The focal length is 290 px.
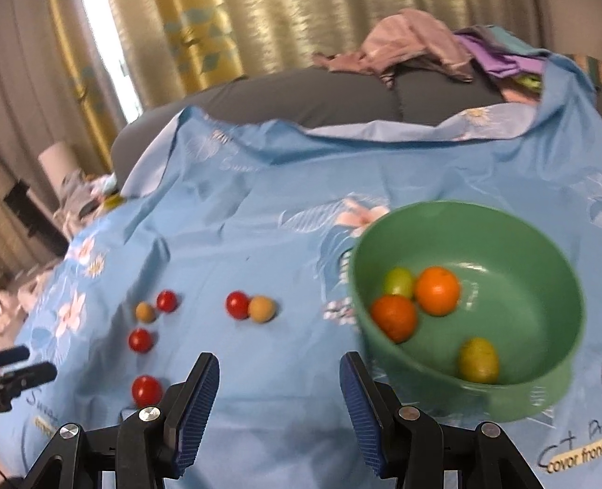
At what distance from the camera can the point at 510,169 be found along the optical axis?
445mm

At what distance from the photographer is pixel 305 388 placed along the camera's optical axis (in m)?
0.20

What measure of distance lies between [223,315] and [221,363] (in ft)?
0.20

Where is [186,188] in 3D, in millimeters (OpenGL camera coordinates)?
(-242, 127, -578)

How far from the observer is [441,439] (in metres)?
0.06

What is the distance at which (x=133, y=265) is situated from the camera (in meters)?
0.40

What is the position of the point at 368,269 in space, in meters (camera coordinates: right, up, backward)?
(0.060, -0.021, -0.250)

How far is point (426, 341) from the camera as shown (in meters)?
0.23

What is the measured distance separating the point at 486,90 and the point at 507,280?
1.724 ft

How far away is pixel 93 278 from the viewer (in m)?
0.40

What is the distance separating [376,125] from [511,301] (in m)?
0.46

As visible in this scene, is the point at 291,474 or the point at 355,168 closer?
the point at 291,474

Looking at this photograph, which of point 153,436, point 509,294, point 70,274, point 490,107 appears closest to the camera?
point 153,436

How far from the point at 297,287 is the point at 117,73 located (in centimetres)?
118.0

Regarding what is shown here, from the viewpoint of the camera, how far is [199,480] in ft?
0.49

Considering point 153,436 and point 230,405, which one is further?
point 230,405

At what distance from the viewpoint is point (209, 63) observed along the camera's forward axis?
88.6cm

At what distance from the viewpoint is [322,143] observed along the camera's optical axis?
1.975ft

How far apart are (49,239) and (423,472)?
1.64m

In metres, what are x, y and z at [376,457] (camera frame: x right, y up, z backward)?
(0.022, -0.057, -0.061)

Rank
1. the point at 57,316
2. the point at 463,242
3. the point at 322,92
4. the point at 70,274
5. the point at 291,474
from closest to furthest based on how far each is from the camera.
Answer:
the point at 291,474
the point at 463,242
the point at 57,316
the point at 70,274
the point at 322,92

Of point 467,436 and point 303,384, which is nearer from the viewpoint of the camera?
point 467,436

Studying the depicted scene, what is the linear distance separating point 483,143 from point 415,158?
0.527 feet
